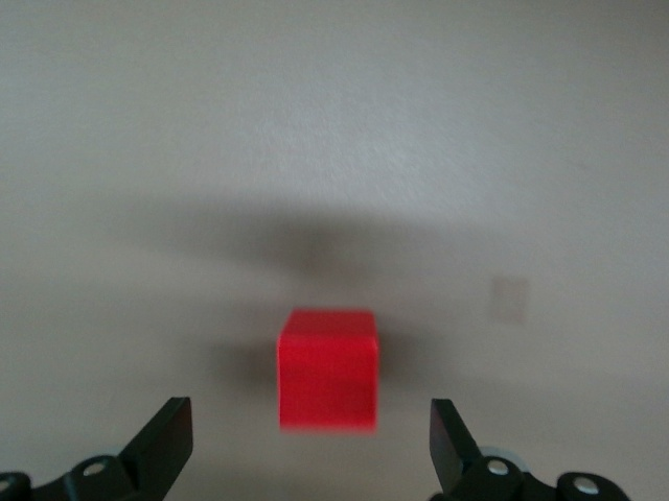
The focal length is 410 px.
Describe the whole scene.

A red block sits between the two open fingers of a black gripper, above or on a plain pale grey surface. Soft dark shadows spread around and behind the block. A faint, slightly darker square patch shows on the surface to the right.

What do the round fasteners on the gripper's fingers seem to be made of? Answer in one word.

Metal

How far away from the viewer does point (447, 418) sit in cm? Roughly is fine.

About 13 centimetres.

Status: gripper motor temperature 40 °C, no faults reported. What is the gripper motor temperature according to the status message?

The gripper motor temperature is 40 °C.

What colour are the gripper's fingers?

The gripper's fingers are black.

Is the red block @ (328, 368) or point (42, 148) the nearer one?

The red block @ (328, 368) is closer to the camera.

